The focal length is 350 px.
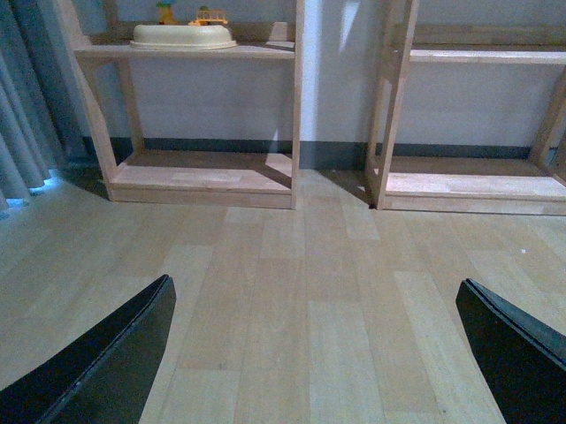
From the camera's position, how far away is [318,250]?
3.173 feet

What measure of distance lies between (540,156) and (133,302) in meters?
1.58

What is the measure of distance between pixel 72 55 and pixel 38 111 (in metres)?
0.41

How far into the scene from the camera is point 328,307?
786 millimetres

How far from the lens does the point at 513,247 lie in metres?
0.99

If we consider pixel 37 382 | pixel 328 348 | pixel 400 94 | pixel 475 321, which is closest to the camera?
pixel 37 382

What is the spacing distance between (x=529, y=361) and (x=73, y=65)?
115.8 centimetres

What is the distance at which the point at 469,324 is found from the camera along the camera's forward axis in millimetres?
95

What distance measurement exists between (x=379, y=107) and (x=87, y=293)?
3.404 ft

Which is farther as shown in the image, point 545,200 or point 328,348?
point 545,200

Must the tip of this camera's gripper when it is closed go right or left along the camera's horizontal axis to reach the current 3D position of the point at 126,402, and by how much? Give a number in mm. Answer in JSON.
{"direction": "left", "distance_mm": 43}

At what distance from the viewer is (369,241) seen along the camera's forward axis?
1003mm

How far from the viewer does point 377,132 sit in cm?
126.3

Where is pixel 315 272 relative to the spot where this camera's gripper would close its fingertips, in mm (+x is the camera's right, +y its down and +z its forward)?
(73, 118, 787)

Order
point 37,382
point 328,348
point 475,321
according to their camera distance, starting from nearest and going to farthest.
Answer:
point 37,382 < point 475,321 < point 328,348

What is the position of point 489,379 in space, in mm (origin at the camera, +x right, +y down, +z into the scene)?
(52, 41, 88)

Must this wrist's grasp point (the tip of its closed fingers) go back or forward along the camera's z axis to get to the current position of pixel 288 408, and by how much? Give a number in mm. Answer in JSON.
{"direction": "forward", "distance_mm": 487}

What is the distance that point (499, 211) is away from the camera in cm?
114.3

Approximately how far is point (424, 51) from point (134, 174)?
96.8 centimetres

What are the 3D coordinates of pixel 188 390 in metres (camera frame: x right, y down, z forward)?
(-0.164, 0.303, 0.611)

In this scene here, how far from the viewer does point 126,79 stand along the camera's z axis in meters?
1.23

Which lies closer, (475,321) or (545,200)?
(475,321)

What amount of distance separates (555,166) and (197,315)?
1326mm

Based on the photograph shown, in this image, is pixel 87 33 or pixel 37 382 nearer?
pixel 37 382

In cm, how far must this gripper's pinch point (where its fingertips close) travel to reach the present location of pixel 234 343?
65.2

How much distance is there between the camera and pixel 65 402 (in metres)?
0.06

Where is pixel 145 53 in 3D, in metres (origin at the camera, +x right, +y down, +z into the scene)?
(-0.357, -0.426, 0.911)
